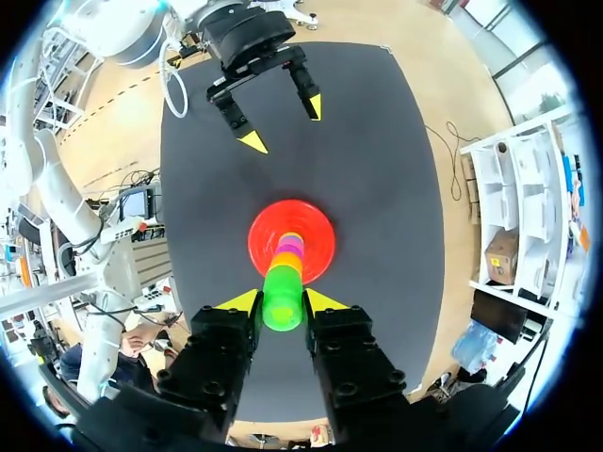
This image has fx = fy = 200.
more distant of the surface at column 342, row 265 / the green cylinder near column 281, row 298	surface at column 342, row 265
